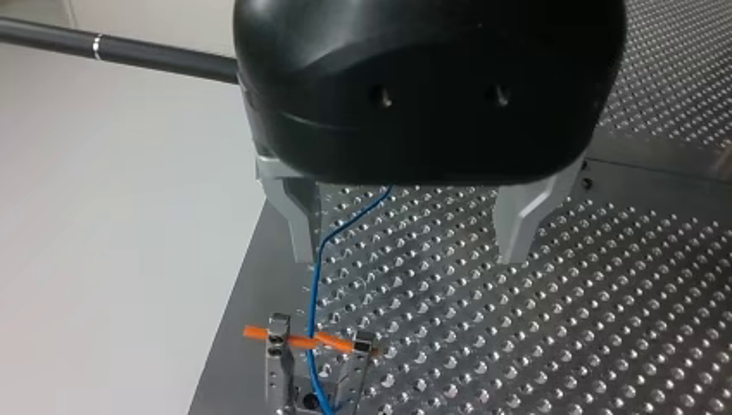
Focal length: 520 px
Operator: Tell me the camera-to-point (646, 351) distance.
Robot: 37.2 centimetres
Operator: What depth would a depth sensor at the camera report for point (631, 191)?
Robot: 50.3 centimetres
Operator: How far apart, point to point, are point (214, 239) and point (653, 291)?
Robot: 34.8 centimetres
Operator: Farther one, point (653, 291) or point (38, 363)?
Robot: Point (653, 291)
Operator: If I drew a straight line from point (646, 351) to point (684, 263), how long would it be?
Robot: 11.3 centimetres
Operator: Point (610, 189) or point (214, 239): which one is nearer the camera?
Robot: Point (214, 239)
